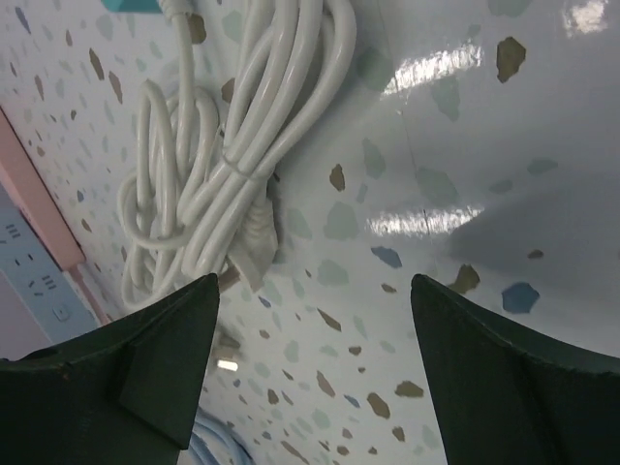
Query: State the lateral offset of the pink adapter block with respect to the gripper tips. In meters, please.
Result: left: 0.326
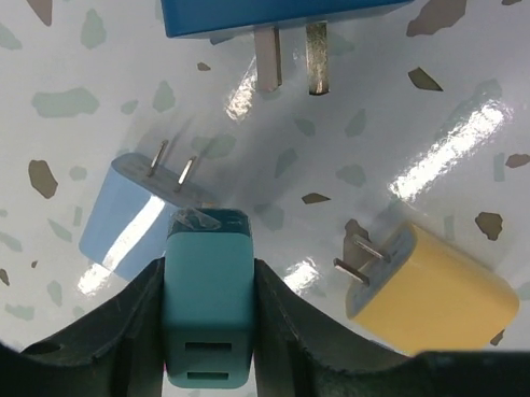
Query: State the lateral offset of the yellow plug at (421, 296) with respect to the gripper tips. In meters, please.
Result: right: 0.074
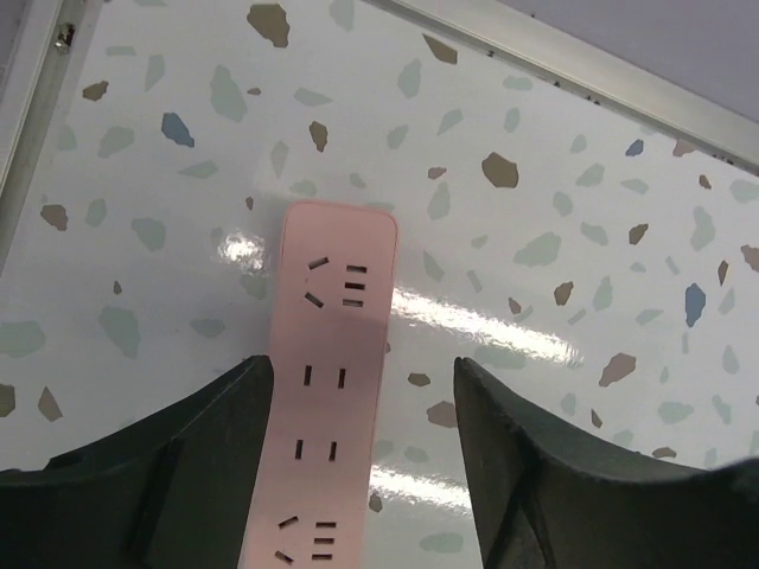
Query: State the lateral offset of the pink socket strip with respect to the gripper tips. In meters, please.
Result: left: 0.011
